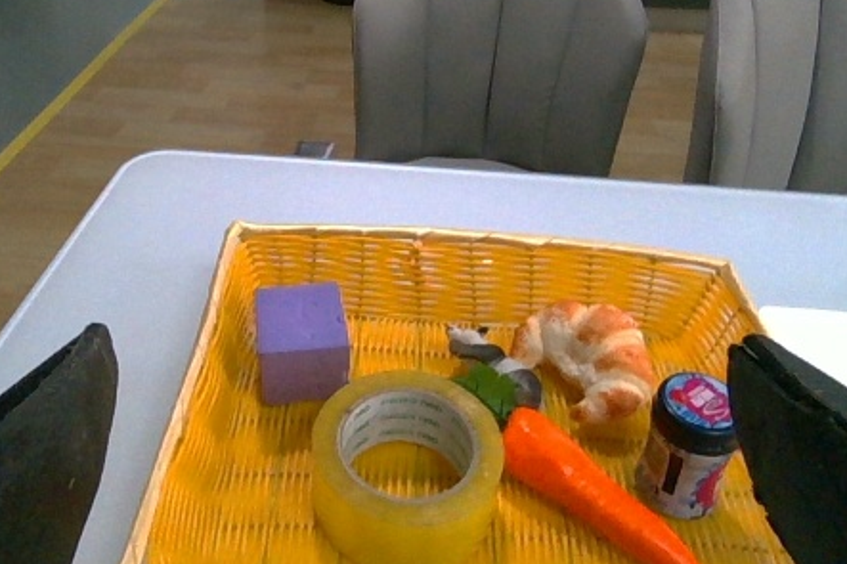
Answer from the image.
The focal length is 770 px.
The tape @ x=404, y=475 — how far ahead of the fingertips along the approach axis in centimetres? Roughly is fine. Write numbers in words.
twenty-five centimetres

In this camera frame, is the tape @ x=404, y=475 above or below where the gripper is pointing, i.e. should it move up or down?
down

